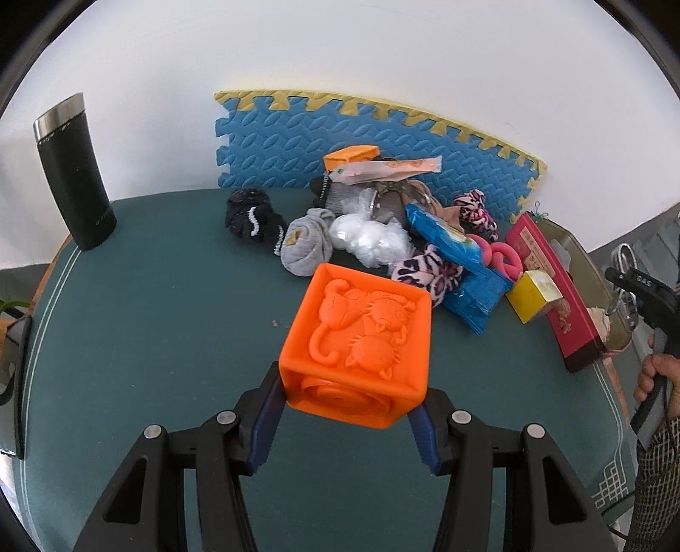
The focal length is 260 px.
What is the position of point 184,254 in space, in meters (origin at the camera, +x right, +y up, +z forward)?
(-0.158, 0.041, 0.224)

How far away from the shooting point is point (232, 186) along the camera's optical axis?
0.345 meters

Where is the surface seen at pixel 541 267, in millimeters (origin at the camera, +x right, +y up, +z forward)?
(267, 39, 277)

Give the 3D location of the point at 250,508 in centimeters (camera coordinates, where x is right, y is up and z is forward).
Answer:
(-5.9, -13.3, 11.6)

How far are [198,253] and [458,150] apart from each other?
0.393 m

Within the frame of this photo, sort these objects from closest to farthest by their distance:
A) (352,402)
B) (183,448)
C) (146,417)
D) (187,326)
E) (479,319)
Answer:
1. (183,448)
2. (352,402)
3. (146,417)
4. (187,326)
5. (479,319)

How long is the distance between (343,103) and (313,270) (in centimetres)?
24.0

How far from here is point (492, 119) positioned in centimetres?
30.9

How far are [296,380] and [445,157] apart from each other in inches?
15.82

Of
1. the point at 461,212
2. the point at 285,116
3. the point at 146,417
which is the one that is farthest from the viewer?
the point at 461,212

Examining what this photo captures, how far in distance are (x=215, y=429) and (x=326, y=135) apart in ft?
1.172

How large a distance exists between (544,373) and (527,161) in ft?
1.252

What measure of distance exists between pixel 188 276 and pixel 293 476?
0.620 ft

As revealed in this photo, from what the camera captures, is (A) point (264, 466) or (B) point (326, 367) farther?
(A) point (264, 466)

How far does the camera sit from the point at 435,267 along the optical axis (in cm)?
20.4

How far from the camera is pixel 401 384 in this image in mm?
85

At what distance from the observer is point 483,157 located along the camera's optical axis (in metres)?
0.349

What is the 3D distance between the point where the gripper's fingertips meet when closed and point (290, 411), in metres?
0.064

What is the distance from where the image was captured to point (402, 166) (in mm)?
234

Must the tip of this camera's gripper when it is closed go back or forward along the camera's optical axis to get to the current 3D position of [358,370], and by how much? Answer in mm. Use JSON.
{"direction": "back", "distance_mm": 45}

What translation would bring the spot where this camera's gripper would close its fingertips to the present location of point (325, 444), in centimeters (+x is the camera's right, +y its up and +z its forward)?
(-1.2, -6.3, 2.2)

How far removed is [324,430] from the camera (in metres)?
0.159

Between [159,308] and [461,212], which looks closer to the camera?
[159,308]

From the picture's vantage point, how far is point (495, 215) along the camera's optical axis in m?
0.447

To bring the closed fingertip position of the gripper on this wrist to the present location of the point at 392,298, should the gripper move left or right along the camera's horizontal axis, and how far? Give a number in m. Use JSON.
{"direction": "right", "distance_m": 0.020}

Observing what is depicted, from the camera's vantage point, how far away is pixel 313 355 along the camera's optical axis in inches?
3.38

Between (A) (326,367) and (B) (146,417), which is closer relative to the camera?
(A) (326,367)
